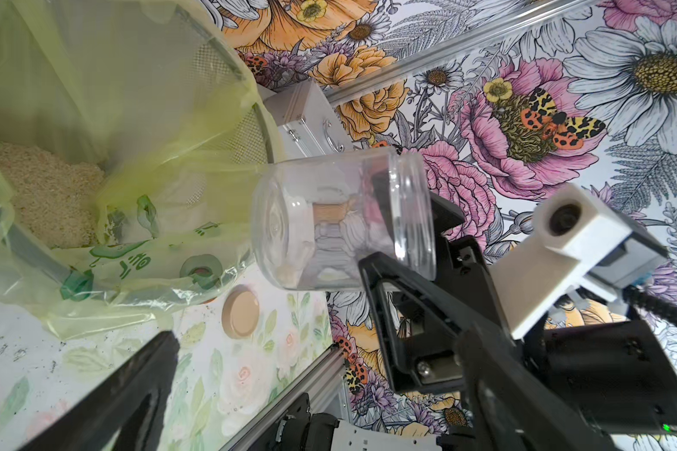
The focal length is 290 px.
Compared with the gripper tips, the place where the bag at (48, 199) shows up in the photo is higher.
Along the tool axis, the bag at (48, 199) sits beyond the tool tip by 22 centimetres.
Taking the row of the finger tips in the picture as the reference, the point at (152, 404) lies below it.
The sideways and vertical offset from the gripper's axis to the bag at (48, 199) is 31 centimetres left and 7 centimetres down.
